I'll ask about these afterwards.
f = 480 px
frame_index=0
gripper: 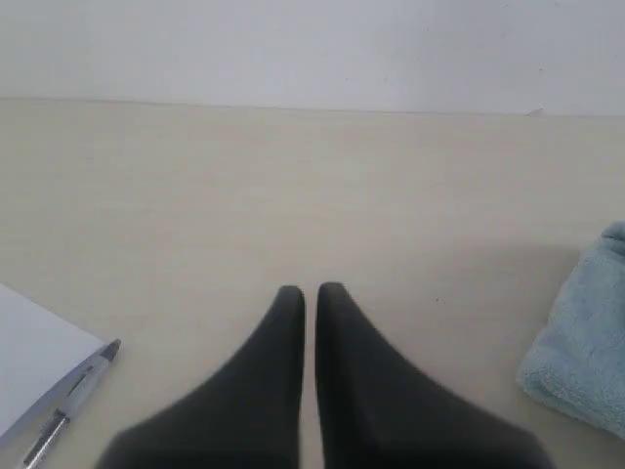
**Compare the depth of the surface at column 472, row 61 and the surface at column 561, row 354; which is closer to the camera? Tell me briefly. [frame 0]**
The surface at column 561, row 354 is in front.

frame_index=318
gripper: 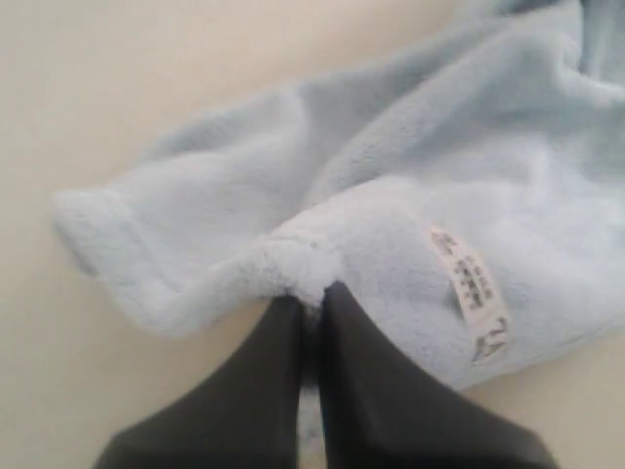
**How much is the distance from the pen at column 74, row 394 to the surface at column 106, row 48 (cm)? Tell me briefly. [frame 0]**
Roughly 45.5 cm.

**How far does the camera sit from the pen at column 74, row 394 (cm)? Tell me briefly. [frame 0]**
It's roughly 28.9 cm from the lens.

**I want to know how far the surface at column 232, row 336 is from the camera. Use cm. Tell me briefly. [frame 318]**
26.5 cm.

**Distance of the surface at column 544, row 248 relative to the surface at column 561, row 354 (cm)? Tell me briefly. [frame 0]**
Roughly 14.2 cm in a straight line.

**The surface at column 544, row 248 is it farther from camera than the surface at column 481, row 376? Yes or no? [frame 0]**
Yes.

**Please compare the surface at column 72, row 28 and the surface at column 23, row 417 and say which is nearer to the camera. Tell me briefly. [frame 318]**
Should be the surface at column 23, row 417.

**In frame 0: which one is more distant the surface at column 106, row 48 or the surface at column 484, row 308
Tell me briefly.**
The surface at column 106, row 48 is deeper.

